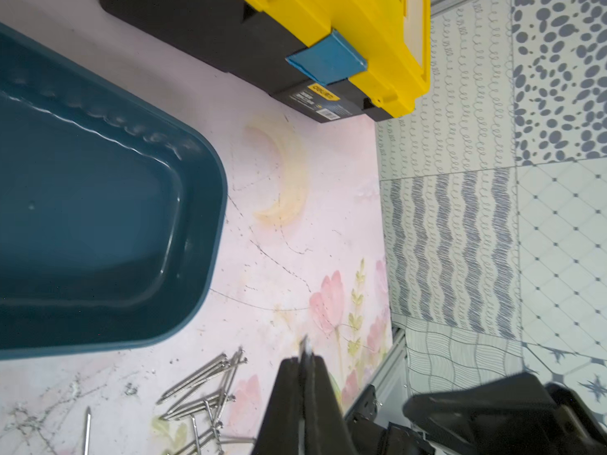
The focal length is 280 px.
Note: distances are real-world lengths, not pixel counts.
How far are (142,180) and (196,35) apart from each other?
5.36 inches

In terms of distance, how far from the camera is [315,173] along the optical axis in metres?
0.47

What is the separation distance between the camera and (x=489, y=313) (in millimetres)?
646

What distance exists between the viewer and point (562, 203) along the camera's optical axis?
528mm

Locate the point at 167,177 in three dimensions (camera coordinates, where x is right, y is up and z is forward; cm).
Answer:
(-13.6, 4.7, 27.4)

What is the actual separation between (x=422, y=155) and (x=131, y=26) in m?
0.61

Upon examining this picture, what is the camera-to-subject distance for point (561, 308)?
56.2cm

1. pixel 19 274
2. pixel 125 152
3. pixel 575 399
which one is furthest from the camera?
pixel 125 152

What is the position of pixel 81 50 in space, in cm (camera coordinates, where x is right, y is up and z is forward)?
(-18.4, 13.7, 22.1)

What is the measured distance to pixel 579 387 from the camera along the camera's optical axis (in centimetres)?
57.2

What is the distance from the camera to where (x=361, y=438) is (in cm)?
50.0

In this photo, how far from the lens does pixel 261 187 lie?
376 millimetres

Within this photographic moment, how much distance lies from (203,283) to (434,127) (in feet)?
2.02

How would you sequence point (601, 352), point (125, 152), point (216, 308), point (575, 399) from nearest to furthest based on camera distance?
point (575, 399)
point (125, 152)
point (216, 308)
point (601, 352)

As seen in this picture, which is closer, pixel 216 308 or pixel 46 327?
pixel 46 327

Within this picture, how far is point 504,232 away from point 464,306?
19.1 centimetres

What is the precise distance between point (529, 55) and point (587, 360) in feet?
1.83

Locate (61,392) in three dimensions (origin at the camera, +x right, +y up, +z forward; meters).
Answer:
(-0.191, -0.121, 0.220)

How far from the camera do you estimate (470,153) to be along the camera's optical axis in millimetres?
603

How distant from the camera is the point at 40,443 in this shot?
212 mm

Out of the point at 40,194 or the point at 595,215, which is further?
the point at 595,215

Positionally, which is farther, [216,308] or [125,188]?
[216,308]

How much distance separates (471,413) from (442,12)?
71.0 centimetres
